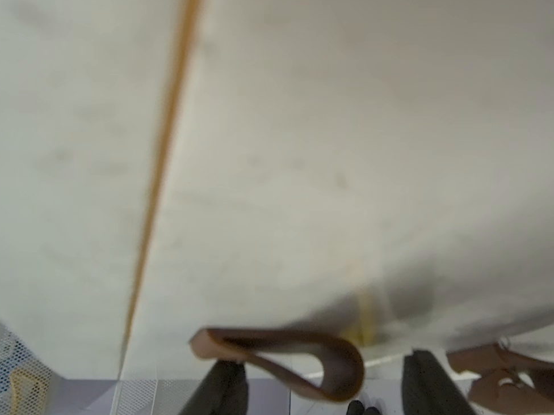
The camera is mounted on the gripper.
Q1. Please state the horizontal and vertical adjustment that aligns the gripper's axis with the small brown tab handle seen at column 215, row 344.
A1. Left: 2.5 cm, then up: 1.2 cm.

